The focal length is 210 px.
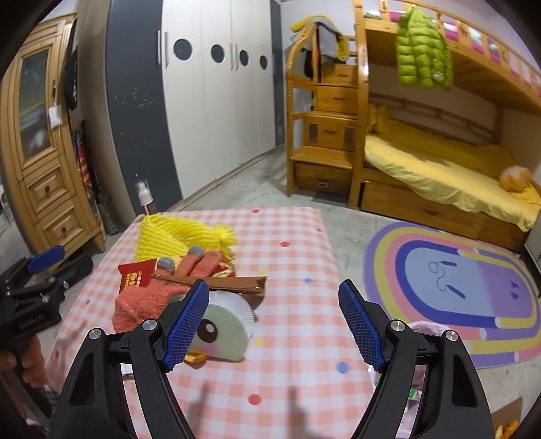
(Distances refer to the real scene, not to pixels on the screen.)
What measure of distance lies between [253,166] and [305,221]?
1801 mm

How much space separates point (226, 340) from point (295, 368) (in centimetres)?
7.9

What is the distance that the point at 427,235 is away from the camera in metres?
1.02

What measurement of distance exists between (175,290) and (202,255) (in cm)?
8.5

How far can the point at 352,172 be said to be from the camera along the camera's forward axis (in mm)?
1178

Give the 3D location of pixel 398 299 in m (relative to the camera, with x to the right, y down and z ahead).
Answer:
(0.504, 0.282, 0.702)

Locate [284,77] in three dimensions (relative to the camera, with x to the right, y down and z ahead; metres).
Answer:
(0.142, -1.958, 2.165)

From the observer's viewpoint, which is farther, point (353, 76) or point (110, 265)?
point (353, 76)

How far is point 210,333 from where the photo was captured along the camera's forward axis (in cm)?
18.2

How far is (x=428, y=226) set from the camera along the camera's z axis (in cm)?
108.5

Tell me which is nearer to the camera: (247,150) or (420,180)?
(420,180)

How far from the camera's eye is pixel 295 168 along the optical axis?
4.699ft

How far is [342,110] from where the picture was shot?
5.139 ft

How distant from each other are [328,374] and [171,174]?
135.1cm

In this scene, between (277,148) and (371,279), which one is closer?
(371,279)

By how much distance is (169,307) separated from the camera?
3.25 inches

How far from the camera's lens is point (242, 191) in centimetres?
158.4
